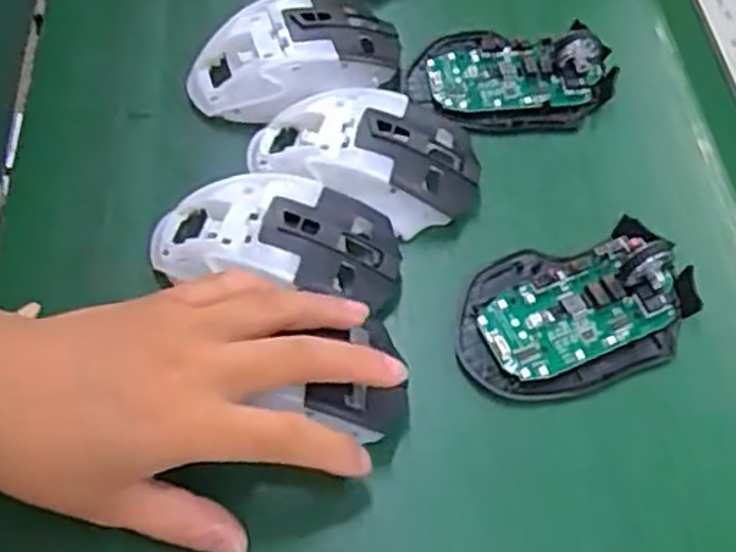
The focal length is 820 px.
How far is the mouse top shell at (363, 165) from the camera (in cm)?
40.1
